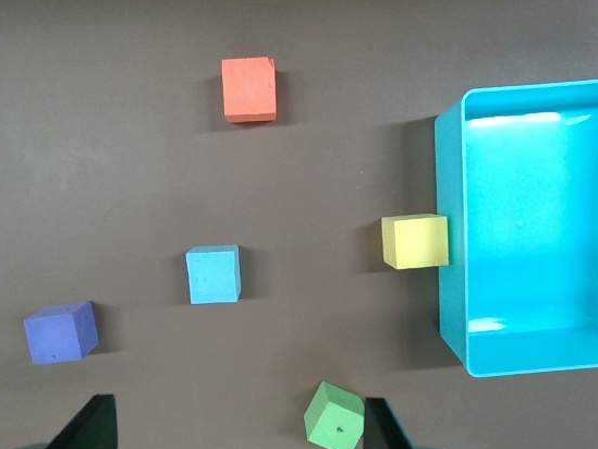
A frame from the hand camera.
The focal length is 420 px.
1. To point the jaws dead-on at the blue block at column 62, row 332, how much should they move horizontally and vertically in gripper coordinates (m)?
It's 0.244 meters to the left and 0.079 meters down.
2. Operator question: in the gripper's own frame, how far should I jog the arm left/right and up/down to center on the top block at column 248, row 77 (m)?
The sideways and vertical offset from the gripper's axis to the top block at column 248, row 77 is 0.012 meters to the left and 0.221 meters up.
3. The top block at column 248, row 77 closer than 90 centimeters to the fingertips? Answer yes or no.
Yes
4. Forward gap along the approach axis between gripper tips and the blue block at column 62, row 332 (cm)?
34.9 centimeters along the approach axis.
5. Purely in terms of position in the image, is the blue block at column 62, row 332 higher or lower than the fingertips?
In the image, the blue block at column 62, row 332 appears higher than the fingertips.
